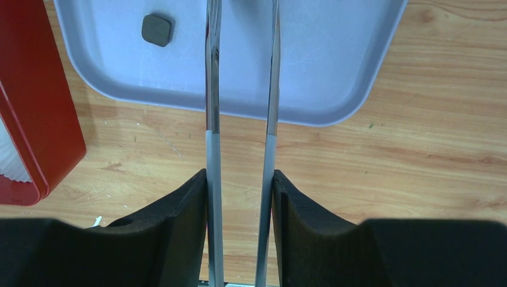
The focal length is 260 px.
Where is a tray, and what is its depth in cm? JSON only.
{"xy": [336, 32], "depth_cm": 18.0}
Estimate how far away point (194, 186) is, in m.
0.111
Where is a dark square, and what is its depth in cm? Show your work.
Position in the image: (155, 30)
Edge pixels: (142, 25), (170, 35)
Span in the image = sqrt((170 - 142)**2 + (35 - 25)**2) = 30 px
Real span ~ 2.0 cm
Distance from the camera = focal length * real span / span in the image = 260 * 2.0 / 30 = 17.3 cm
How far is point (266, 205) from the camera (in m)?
0.123
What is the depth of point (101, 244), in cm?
4.3
